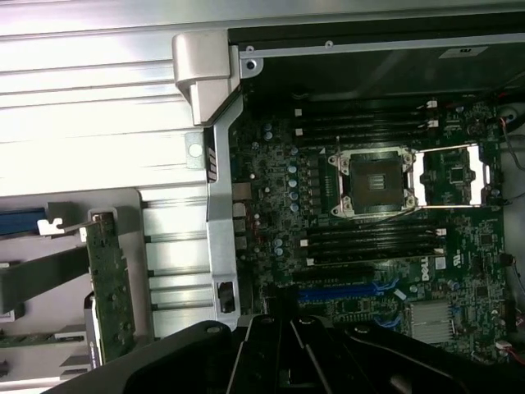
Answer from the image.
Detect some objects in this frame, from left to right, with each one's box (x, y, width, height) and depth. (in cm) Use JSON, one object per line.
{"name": "green circuit board", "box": [0, 331, 84, 18], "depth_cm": 35.0}
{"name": "green circuit board", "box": [85, 213, 50, 151], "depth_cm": 31.2}
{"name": "green computer motherboard", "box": [230, 98, 285, 264], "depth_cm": 35.3}
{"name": "green circuit board", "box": [230, 103, 279, 259], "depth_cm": 35.9}
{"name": "silver heat sink", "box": [410, 300, 43, 44], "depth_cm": 35.4}

